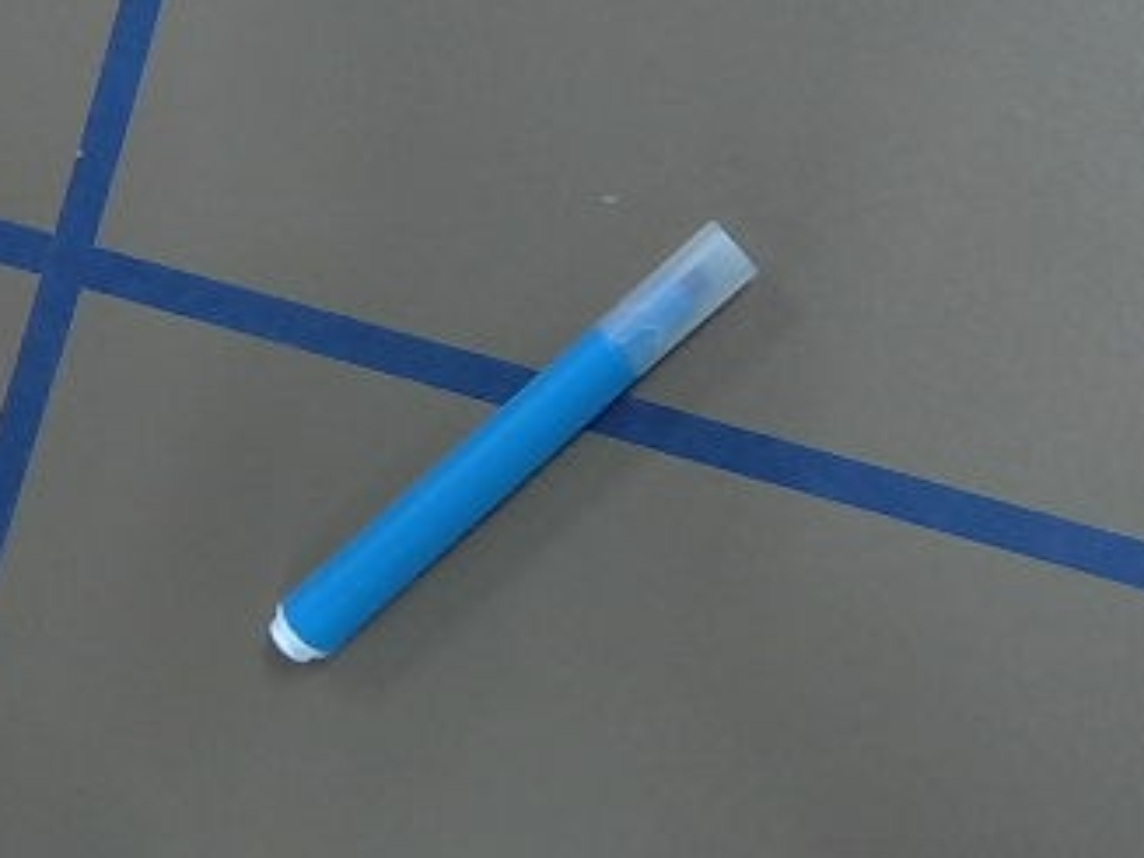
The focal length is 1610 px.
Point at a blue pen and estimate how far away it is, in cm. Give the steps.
Location: (704, 274)
Endpoints: (282, 651), (732, 246)
Size in pixels = √((732 − 282)² + (651 − 246)²) = 605 px
True size ≈ 13.1 cm
Distance = focal length × true size ÷ size in pixels = 1610 × 13.1 ÷ 605 = 34.9 cm
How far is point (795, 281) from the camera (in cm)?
35.8
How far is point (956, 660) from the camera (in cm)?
34.9
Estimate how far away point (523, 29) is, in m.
0.369
